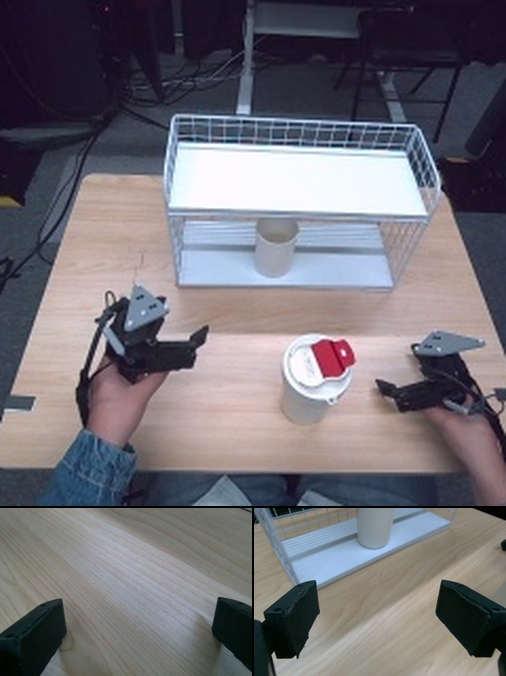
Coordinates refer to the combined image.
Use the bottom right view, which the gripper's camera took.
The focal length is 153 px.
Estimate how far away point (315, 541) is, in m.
0.31
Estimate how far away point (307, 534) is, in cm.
32.8
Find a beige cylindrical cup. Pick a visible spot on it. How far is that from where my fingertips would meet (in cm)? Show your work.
Where the fingertips would meet: pixel (380, 594), depth ≈ 11.2 cm
Beige cylindrical cup: pixel (374, 525), depth ≈ 25.9 cm
Forward = object depth - fingertip depth = 25.9 - 11.2 = 14.7 cm
Right of the fingertips ≈ 0.2 cm
Down from the fingertips ≈ -11.5 cm
Straight-line distance = sqrt(forward^2 + right^2 + down^2) = sqrt(14.7^2 + 0.2^2 + (-11.5)^2) = 18.7 cm
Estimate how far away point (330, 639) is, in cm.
20.3
